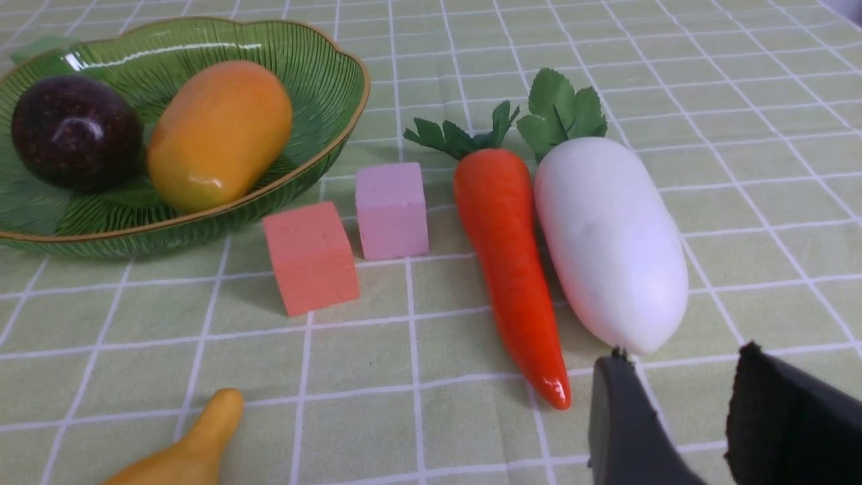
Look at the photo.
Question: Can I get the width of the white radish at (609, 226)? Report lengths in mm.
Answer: 61 mm

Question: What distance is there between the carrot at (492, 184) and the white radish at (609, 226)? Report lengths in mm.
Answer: 73 mm

